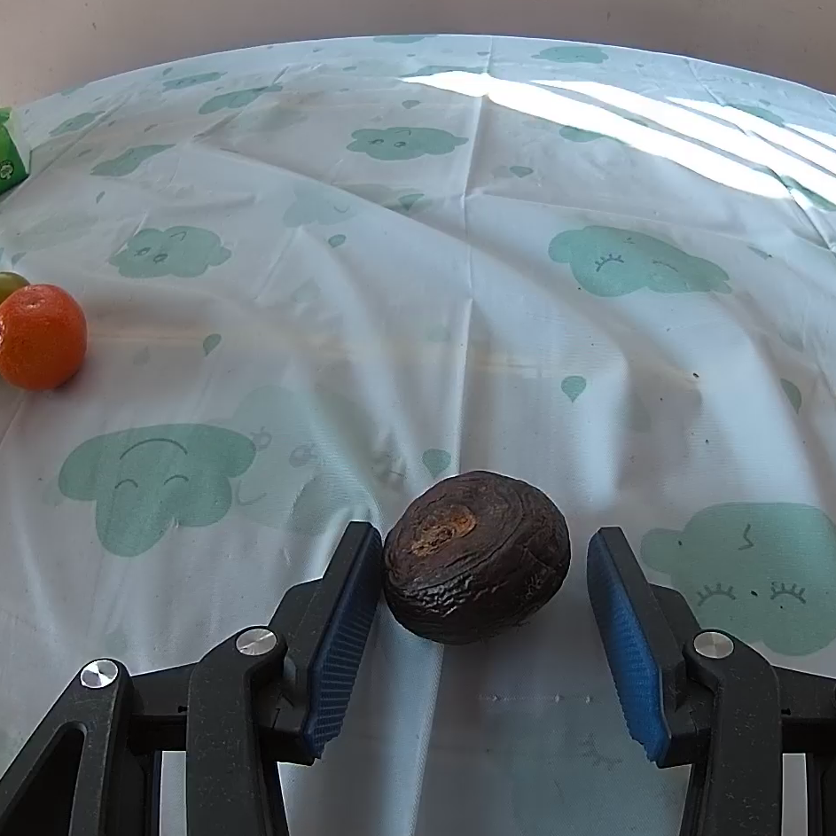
Which way does the dark wrinkled fruit @ column 477, row 550 slide in the picture if it's pulled toward the orange @ column 38, row 327, right or left? -> left
Sorting detections by x ascending, would the orange @ column 38, row 327 come before or after an object sitting exactly at the image centre? -> before
